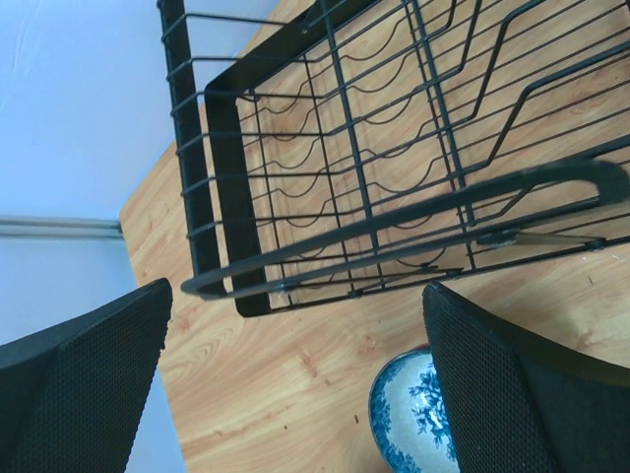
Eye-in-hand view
Q: How far away from the viewer does pixel (473, 279) sit?
A: 37.3 cm
Q: What distance separates pixel (536, 128) from the camera?
A: 34.2 cm
Q: What's the distance between pixel (473, 279) and pixel (36, 209)?
A: 71.5 cm
Q: So how far away from us is pixel (330, 143) in this picture?
A: 48.1 cm
Q: What's the range from the camera to pixel (568, 350)?
A: 8.8 cm
